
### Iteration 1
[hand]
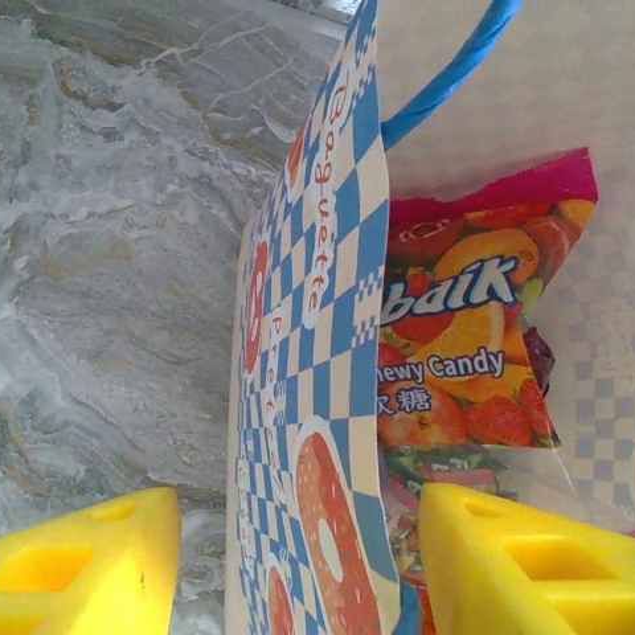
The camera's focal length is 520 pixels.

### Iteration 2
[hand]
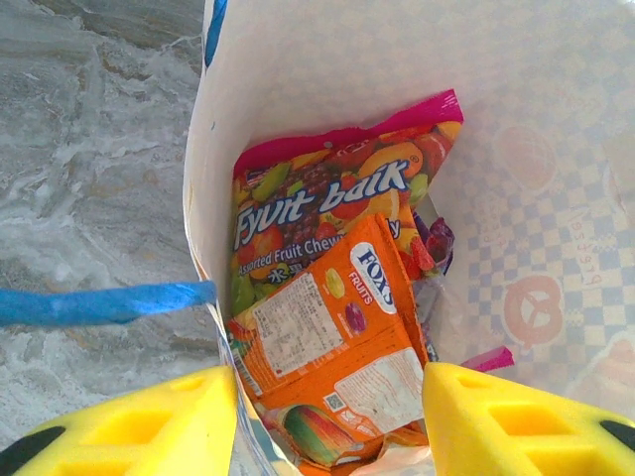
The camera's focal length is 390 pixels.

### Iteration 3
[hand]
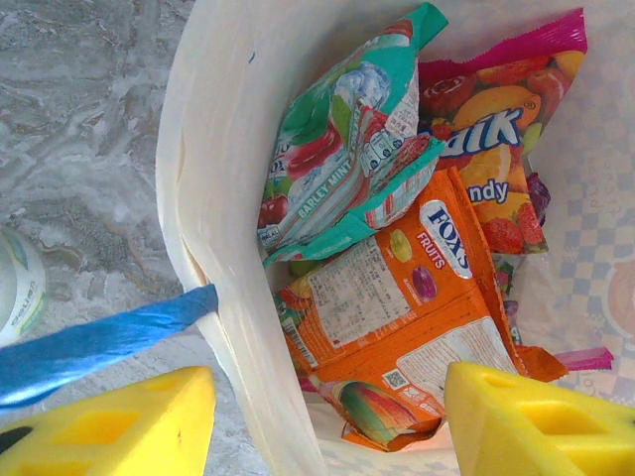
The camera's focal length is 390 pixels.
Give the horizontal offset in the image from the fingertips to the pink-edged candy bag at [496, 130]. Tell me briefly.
Should be 89 millimeters right.

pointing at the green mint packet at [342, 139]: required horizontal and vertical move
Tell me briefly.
8 millimeters right and 30 millimeters up.

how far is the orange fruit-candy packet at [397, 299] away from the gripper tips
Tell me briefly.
Estimated at 122 millimeters.

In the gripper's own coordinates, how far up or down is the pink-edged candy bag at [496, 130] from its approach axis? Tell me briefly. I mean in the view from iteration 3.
Target offset 35 millimeters up.

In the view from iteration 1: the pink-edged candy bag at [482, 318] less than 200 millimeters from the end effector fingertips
Yep

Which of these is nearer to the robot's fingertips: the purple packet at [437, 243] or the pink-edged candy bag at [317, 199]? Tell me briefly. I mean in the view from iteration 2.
Nearer: the pink-edged candy bag

